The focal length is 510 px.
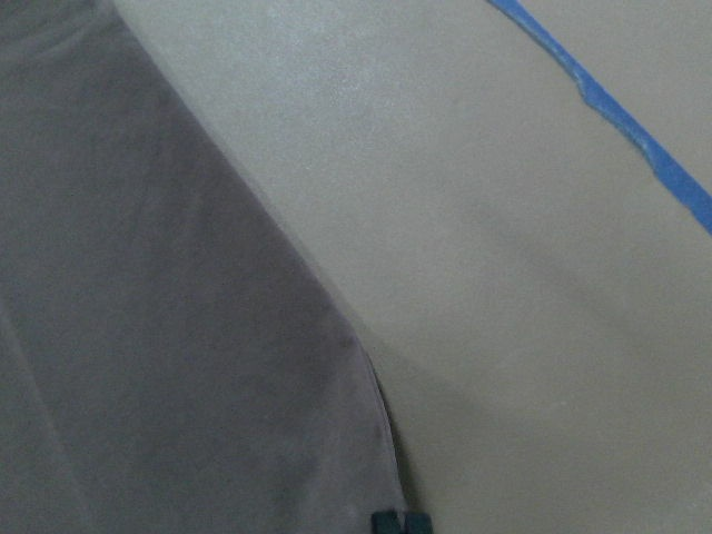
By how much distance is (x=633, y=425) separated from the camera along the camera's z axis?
7.37 inches

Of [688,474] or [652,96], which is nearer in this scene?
[688,474]

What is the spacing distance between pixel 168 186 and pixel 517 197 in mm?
154

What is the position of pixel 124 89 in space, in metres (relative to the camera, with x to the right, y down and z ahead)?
(-0.113, -0.085, 0.248)

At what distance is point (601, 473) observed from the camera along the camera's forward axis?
18.6 cm

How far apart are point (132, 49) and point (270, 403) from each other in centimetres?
18.4

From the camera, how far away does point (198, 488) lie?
8.10 inches

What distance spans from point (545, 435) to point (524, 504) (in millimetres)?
26

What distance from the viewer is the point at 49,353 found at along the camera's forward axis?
0.741ft

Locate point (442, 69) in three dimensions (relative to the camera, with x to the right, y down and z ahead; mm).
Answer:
(37, -86, 226)

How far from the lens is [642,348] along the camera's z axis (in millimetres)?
192

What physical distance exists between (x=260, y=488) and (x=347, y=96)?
169mm

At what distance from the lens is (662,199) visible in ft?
0.660

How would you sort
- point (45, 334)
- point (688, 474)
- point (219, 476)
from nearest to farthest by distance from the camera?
point (688, 474)
point (219, 476)
point (45, 334)

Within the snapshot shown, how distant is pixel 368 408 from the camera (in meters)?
0.201

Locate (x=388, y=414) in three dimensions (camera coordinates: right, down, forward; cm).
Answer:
(1.2, 5.8, 20.1)

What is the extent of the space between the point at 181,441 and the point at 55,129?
0.530 ft

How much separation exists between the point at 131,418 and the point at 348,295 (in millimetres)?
105

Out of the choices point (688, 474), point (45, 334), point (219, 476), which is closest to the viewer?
point (688, 474)

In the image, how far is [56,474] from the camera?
21.5 cm

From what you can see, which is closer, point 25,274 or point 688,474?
point 688,474

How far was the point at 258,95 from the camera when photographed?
0.237 m

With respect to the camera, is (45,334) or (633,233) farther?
(45,334)
